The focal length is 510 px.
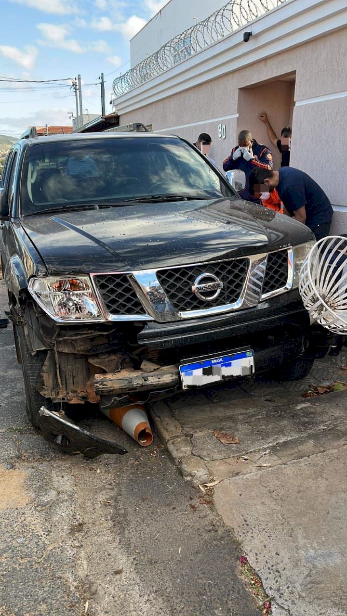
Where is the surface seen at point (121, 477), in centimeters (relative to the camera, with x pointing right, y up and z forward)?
(-30, -96, 288)

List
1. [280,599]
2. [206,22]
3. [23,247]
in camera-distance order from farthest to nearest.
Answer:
[206,22] → [23,247] → [280,599]

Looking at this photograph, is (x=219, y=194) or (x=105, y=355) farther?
(x=219, y=194)

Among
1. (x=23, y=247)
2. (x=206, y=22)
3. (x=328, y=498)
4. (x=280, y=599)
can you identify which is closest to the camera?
(x=280, y=599)

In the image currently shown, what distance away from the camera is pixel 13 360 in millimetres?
4719

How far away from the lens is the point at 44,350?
2.94m

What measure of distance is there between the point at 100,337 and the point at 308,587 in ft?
5.05

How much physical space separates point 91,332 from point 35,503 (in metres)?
0.94

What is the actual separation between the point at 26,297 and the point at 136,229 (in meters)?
0.77

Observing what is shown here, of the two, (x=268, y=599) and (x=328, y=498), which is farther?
(x=328, y=498)

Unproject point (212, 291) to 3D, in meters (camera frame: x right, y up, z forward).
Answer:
(0.22, 0.09, 2.87)

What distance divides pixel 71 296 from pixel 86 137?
2189mm

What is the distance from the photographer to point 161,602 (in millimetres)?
2023

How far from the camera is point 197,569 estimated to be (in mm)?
2188

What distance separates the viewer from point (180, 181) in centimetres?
415

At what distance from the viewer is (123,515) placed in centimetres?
256

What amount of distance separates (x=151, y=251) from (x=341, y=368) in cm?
225

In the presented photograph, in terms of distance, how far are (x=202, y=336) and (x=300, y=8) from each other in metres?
5.29

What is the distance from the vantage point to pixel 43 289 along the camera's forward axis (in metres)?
2.71

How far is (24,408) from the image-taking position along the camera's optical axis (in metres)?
3.73

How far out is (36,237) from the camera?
311 cm

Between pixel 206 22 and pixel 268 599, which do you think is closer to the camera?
pixel 268 599

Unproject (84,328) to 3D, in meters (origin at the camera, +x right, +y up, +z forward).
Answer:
(-0.48, -0.11, 2.72)
